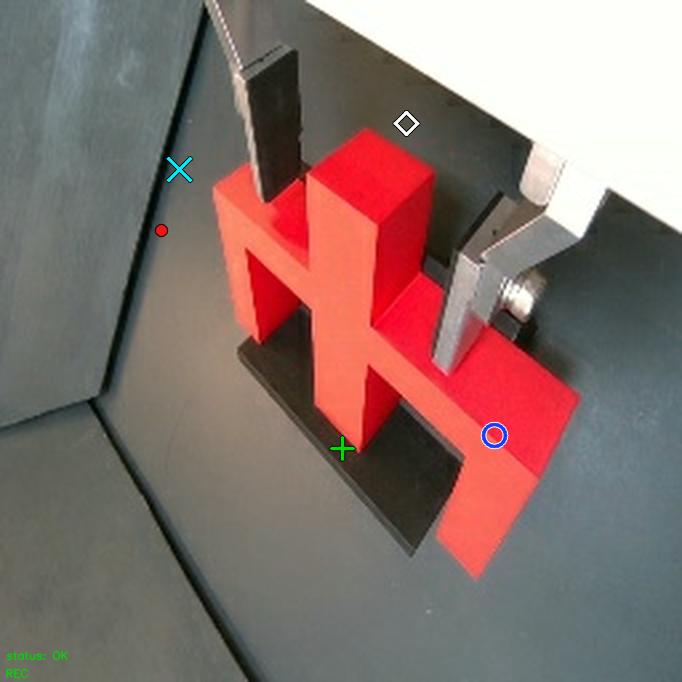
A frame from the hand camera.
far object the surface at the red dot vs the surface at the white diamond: The surface at the red dot
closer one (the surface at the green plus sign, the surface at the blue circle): The surface at the blue circle
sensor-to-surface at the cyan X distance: 31 cm
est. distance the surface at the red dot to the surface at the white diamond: 20 cm
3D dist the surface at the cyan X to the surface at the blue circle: 27 cm
